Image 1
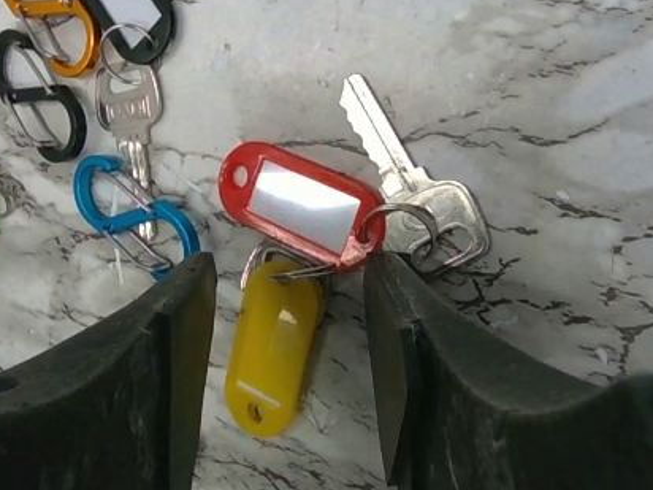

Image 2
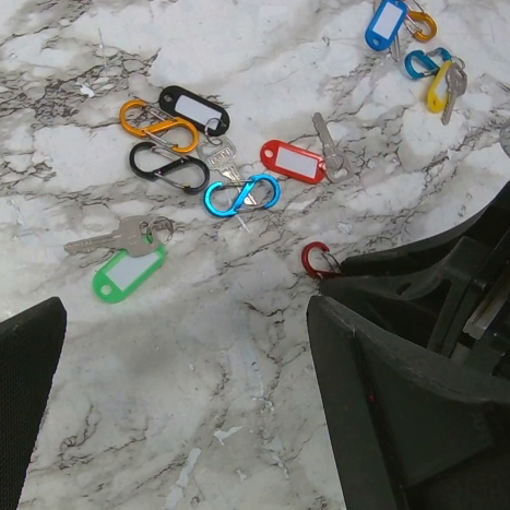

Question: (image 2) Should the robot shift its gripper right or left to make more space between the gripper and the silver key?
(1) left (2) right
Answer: 2

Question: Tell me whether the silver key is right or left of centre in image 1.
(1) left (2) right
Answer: 2

